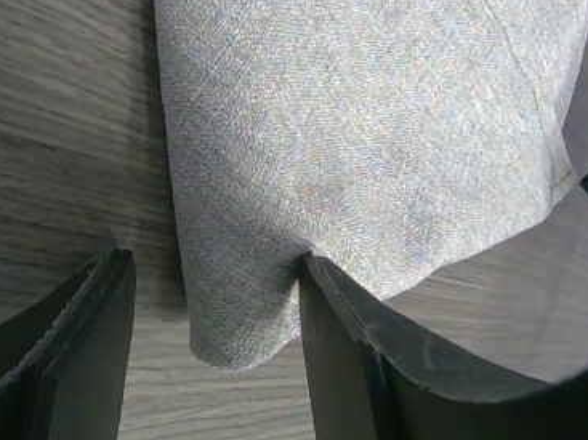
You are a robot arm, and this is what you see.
Which one is more distant from the lens: the spot at pixel (503, 380) or the spot at pixel (487, 72)? The spot at pixel (487, 72).
Give an estimate of the distance between the spot at pixel (503, 380) and the spot at pixel (418, 2). Approximately 148 mm.
What's the z-distance of the spot at pixel (74, 391) from the camera? Approximately 92 mm.
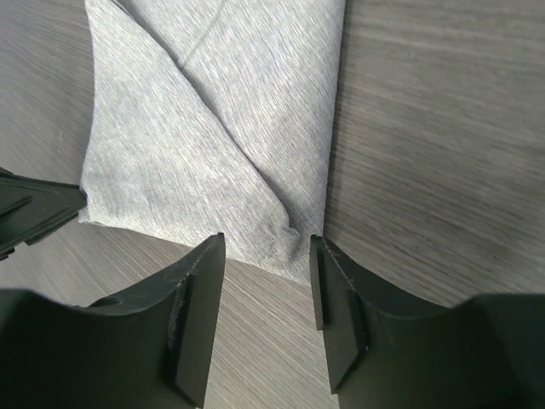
Which one is more distant from the lens: the spot at pixel (140, 174) or the spot at pixel (497, 24)? The spot at pixel (140, 174).
Give an estimate of the distance between the spot at pixel (367, 159) and the spot at pixel (442, 129). Approximately 34 mm.
What's the z-distance of the spot at pixel (189, 216) from the camera? Approximately 211 mm.
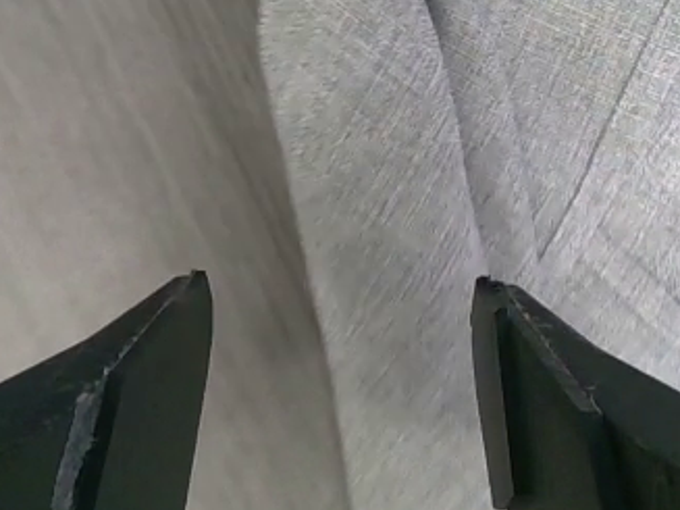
Which one is more distant from the lens: the spot at pixel (662, 427) or the spot at pixel (42, 84)? The spot at pixel (42, 84).
Give an estimate of the distance between the spot at pixel (437, 456) and the spot at pixel (651, 277). Approximately 73 mm.
What's the z-distance of the spot at pixel (554, 332) from the camera? Approximately 116 mm.
